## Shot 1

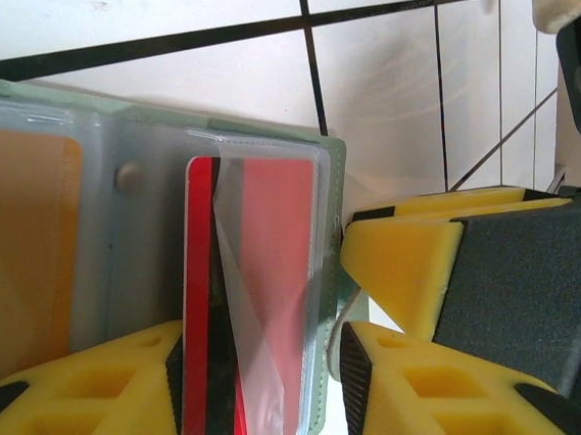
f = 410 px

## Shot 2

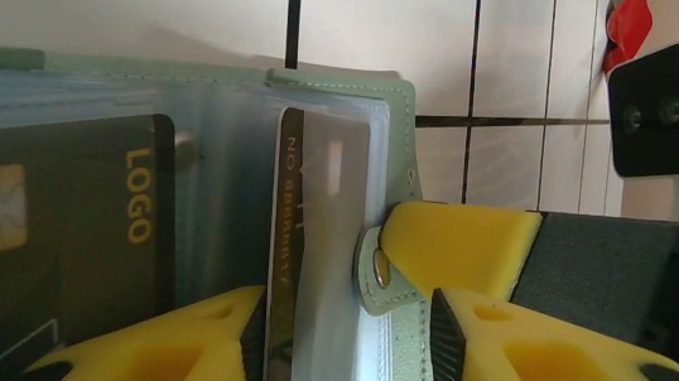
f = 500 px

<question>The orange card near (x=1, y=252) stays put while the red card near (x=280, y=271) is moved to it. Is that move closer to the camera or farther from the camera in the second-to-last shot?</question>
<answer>Closer.</answer>
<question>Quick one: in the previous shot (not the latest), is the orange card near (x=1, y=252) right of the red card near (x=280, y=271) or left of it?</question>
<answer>Left.</answer>
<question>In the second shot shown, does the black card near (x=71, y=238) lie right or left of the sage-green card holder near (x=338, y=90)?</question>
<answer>Left.</answer>
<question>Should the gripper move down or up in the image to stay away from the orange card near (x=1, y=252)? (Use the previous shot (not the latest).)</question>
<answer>Down.</answer>
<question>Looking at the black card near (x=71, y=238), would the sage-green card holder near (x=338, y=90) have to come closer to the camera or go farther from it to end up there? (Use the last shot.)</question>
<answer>Closer.</answer>
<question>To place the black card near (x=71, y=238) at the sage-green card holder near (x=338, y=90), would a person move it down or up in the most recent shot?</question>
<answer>Up.</answer>
